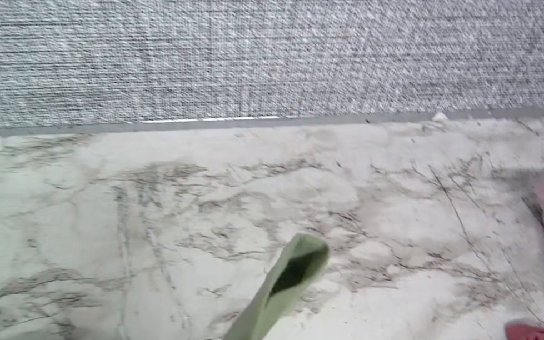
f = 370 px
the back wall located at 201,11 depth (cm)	42.8
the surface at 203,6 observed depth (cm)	42.5
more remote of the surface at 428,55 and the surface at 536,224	surface at 428,55
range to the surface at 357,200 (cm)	44.2
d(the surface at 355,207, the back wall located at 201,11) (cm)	26.9
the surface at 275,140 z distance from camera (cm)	48.4
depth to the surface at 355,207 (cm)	43.5
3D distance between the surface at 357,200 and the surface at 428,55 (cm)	21.6
